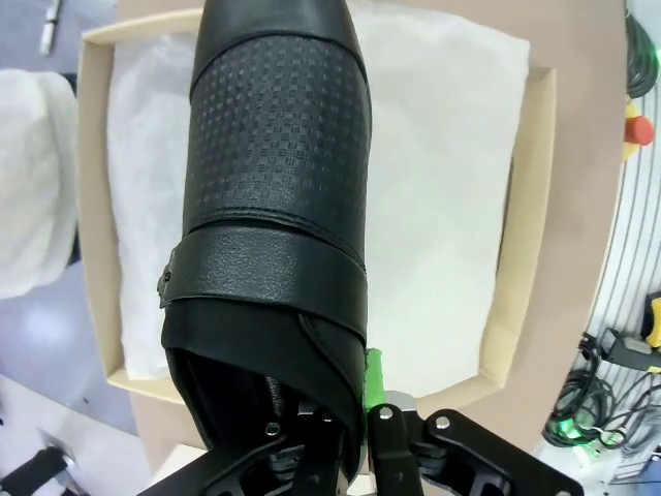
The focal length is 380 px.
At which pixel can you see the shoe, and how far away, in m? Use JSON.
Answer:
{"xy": [274, 197], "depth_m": 0.102}

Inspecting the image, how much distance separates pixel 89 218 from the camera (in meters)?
0.276

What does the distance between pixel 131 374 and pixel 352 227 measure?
31.1 centimetres

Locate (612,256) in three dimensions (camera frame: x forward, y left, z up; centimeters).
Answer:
(31.2, -30.8, 0.3)

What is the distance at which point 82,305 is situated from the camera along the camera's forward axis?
1.657 meters

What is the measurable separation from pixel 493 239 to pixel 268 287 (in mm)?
237

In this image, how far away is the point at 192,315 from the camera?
9.2 centimetres

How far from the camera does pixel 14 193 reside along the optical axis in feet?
1.054

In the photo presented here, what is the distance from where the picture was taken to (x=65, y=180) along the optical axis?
1.311 ft

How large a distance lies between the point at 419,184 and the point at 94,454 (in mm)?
2768

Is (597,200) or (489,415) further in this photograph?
(489,415)

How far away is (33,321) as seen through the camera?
5.823ft

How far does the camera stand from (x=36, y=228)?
375 mm

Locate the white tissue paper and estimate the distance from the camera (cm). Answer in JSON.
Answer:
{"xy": [444, 197], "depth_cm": 24.9}

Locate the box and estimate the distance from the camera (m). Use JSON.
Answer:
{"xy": [524, 228], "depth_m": 0.319}

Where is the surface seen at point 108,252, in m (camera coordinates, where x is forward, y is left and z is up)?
(0.301, 0.188, 0.006)

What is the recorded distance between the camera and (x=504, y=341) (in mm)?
341

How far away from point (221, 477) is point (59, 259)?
501 millimetres

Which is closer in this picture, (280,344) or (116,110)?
(280,344)
